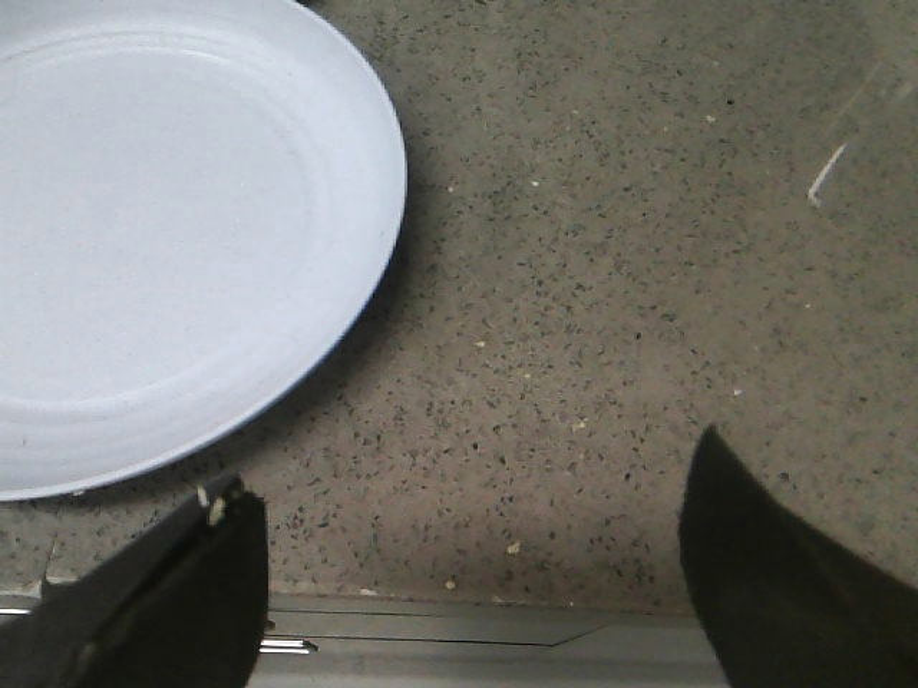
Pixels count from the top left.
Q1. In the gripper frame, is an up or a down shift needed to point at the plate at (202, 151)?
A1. up

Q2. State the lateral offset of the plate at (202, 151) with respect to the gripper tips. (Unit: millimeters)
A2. left by 107 millimeters

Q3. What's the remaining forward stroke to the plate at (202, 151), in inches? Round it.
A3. 8 inches

